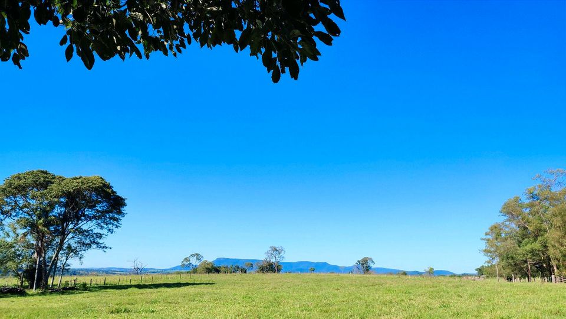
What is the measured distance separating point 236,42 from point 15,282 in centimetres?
5575

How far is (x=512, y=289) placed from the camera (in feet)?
77.0

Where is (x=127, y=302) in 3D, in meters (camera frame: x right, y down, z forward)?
(-9.26, 8.53, 18.44)

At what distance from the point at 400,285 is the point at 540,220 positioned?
36.6 meters

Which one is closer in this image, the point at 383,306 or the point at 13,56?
the point at 13,56

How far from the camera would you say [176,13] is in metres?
3.33

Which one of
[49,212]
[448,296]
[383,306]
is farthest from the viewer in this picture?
[49,212]

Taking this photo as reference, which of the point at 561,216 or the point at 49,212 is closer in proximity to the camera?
the point at 49,212

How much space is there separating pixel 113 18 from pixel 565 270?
6174 centimetres

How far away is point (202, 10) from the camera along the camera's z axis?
3180 mm

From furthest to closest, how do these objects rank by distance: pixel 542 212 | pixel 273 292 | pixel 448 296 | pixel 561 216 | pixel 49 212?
pixel 542 212, pixel 561 216, pixel 49 212, pixel 273 292, pixel 448 296

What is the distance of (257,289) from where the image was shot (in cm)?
2794

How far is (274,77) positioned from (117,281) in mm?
56438

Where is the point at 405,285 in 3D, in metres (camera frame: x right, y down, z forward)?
(11.29, 11.57, 28.41)

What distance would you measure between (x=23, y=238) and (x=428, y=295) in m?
38.7

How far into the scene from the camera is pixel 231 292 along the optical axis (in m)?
24.3

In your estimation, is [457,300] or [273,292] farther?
[273,292]

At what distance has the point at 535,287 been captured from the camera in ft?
82.9

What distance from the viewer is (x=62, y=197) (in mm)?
33156

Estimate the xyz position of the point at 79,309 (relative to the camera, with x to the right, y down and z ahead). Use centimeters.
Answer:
(-1050, 775, 1598)

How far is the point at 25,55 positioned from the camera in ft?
10.1

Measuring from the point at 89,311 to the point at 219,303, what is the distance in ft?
21.5

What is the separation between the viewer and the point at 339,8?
205cm
